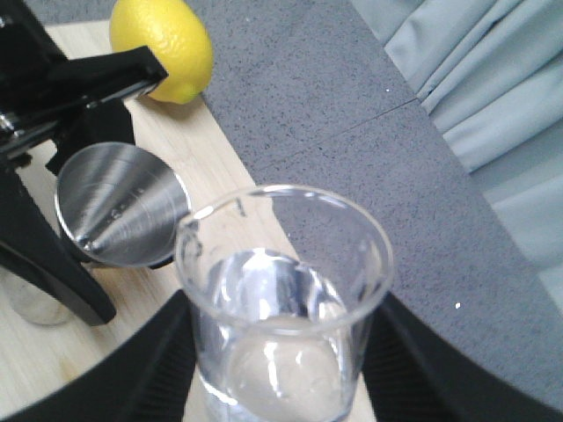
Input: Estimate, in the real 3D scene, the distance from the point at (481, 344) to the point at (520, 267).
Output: About 14.3 centimeters
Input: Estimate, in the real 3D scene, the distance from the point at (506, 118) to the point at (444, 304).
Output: About 23.4 centimeters
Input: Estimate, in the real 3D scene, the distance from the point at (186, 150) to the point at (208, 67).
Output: About 6.2 centimeters
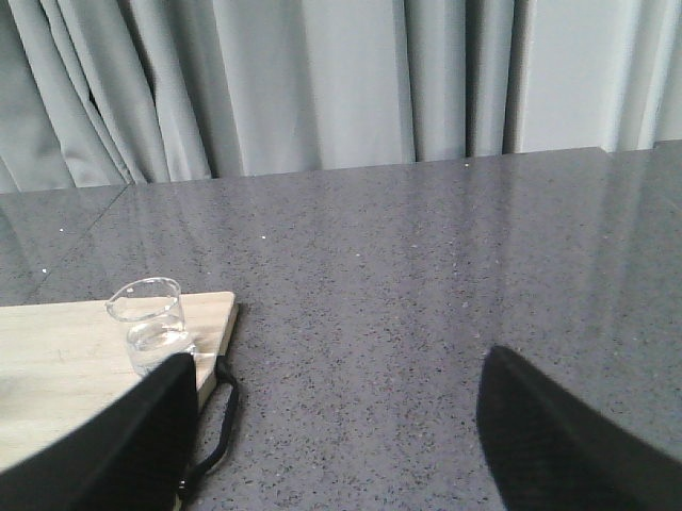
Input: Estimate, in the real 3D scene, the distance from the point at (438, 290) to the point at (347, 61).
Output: About 36.1 centimeters
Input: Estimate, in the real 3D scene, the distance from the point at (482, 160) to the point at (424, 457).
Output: About 50.0 centimeters
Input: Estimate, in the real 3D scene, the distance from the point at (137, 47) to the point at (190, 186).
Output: About 19.2 centimeters
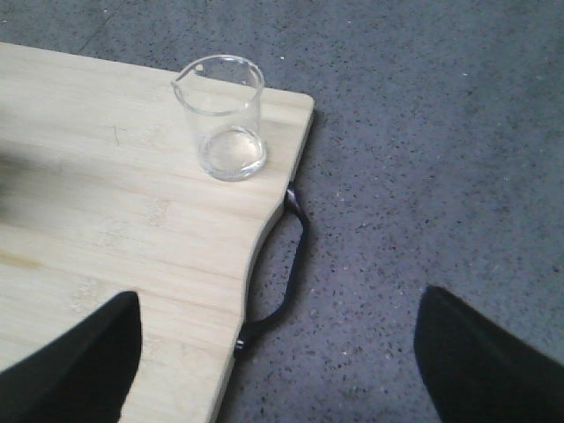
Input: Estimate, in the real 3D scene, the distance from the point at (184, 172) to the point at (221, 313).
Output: About 10.0 centimeters
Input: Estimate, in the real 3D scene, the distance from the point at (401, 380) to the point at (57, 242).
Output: About 20.1 centimeters
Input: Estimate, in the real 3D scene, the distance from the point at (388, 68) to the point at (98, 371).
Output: About 34.0 centimeters
